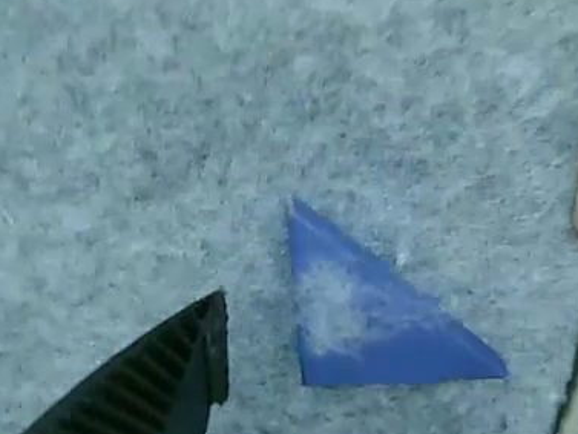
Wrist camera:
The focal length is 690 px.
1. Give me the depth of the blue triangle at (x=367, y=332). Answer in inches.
6.4 inches, roughly.
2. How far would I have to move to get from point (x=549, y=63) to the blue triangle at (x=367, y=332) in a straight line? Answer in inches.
Around 2.8 inches.
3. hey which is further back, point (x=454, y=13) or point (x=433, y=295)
Point (x=433, y=295) is the farther one.
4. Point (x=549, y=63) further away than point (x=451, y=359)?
no
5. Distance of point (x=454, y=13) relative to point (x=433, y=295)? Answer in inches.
It's about 2.5 inches.
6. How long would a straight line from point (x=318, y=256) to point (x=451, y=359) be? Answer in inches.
~1.7 inches
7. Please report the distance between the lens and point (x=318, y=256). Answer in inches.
That's 5.9 inches.
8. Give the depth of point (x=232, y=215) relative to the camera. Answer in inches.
About 5.9 inches from the camera.
